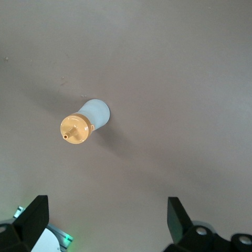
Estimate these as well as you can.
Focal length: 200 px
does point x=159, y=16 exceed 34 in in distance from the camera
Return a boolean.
False
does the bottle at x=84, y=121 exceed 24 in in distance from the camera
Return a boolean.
False
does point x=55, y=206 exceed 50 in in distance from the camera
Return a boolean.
False
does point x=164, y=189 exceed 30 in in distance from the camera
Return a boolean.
False
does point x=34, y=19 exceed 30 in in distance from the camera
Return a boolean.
False
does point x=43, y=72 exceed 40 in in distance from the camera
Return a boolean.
False
